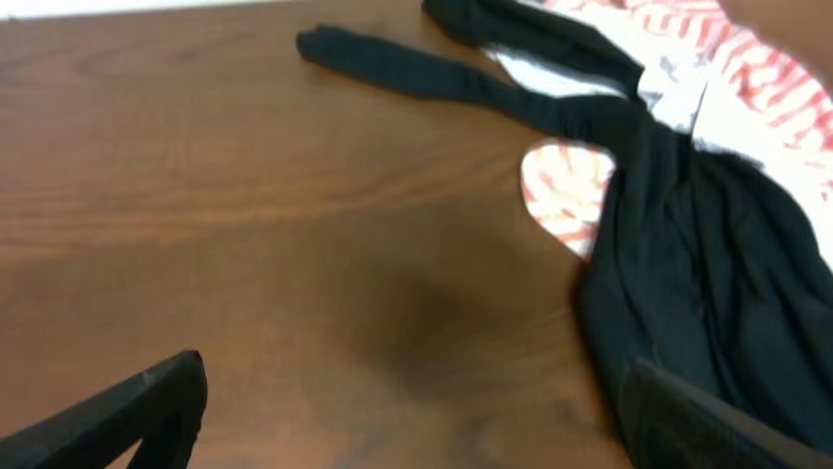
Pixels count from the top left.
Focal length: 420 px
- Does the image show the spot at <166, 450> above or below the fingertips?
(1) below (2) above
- 1
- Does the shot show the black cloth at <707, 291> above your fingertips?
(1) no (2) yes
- 2
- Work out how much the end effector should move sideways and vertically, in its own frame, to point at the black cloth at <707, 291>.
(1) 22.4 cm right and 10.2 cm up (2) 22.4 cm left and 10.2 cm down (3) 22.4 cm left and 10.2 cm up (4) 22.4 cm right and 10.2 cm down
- 4
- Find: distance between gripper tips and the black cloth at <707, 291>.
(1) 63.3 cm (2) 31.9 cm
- 2
